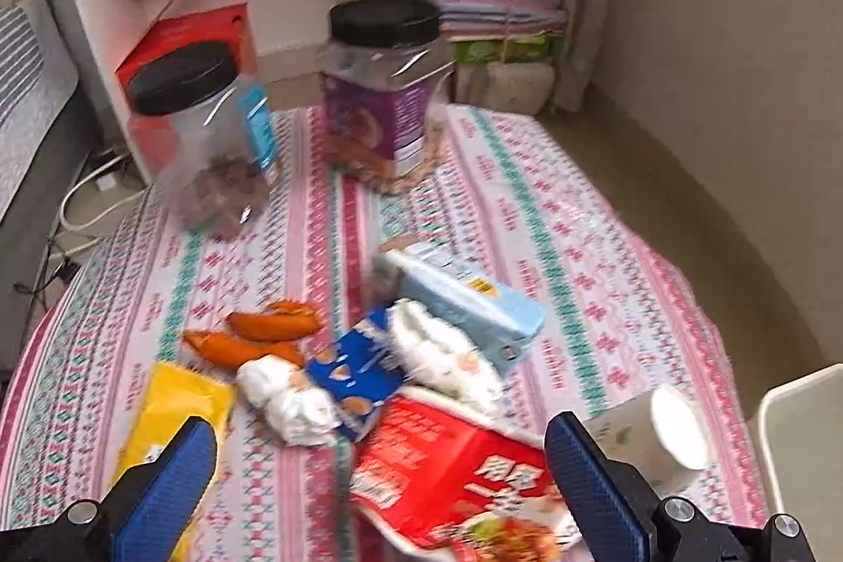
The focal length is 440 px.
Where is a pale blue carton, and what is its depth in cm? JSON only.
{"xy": [461, 294], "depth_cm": 27.1}
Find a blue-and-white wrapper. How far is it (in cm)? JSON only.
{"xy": [354, 375], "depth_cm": 27.4}
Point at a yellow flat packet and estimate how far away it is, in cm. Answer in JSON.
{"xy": [170, 414], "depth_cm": 25.9}
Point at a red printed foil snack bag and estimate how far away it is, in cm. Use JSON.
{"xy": [446, 478], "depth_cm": 21.3}
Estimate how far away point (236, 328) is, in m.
0.302
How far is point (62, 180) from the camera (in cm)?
76.7
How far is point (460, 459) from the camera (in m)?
0.221
